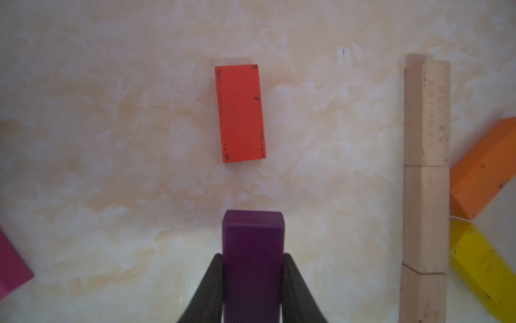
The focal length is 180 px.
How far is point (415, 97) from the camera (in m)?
0.140
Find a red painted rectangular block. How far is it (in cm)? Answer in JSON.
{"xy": [240, 113], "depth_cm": 12.2}
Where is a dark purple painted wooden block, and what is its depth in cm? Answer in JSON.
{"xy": [253, 237], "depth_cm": 8.1}
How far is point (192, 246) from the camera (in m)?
0.133
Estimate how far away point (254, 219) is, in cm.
8.5
